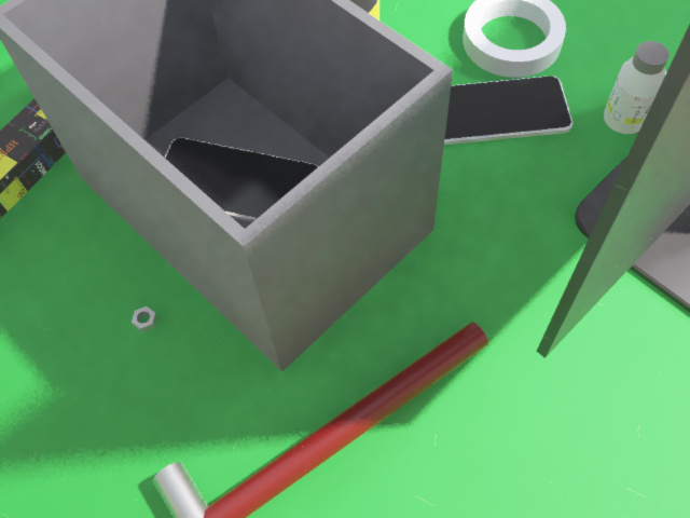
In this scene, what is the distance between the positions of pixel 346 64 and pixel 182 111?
0.255 m

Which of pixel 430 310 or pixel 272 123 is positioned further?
pixel 272 123

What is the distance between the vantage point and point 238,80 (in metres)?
0.821

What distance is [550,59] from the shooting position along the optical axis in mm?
821

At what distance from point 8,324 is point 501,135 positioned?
0.511m

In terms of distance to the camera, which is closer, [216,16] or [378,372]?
[378,372]

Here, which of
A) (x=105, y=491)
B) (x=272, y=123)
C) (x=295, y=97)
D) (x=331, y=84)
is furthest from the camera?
(x=272, y=123)

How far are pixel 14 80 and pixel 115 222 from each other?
23.7cm

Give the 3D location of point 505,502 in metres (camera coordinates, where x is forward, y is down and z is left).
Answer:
(0.612, 0.194, -0.128)

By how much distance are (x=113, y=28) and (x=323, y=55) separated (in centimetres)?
19.2

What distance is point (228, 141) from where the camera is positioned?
0.795 m

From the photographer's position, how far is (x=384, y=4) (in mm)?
887

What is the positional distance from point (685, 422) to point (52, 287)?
576 millimetres

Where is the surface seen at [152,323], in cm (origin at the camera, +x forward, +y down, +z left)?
(69.0, 5.8, 17.3)

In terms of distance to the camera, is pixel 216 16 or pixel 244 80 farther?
pixel 244 80

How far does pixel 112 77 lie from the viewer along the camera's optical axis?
71.4cm

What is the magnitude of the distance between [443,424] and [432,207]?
0.632ft

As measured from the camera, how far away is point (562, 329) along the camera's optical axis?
1.658ft

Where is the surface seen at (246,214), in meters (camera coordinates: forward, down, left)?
(0.741, -0.043, 0.095)

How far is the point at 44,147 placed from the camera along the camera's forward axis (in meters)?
0.768

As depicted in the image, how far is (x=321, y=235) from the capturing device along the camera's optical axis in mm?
557

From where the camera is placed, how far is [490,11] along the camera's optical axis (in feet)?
2.803

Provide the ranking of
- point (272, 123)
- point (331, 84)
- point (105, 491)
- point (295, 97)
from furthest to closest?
point (272, 123)
point (295, 97)
point (331, 84)
point (105, 491)
